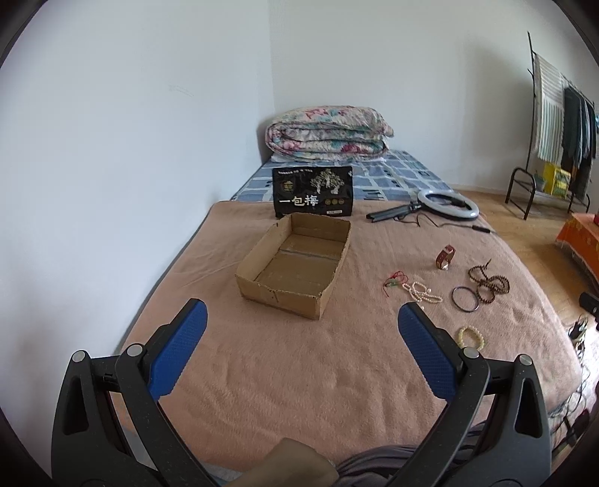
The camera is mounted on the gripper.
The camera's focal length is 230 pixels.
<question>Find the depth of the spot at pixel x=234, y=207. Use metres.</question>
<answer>Around 0.759 m.</answer>
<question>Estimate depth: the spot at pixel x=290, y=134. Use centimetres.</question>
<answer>Around 121.3 cm.</answer>
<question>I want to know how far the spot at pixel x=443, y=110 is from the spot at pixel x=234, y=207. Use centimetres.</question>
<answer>Around 176.9 cm.</answer>
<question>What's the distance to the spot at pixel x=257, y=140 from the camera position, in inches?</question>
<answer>Around 48.6 in.</answer>
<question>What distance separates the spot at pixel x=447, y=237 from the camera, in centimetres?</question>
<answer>Around 56.1 cm.</answer>
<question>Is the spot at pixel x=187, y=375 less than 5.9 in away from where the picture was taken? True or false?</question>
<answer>False.</answer>
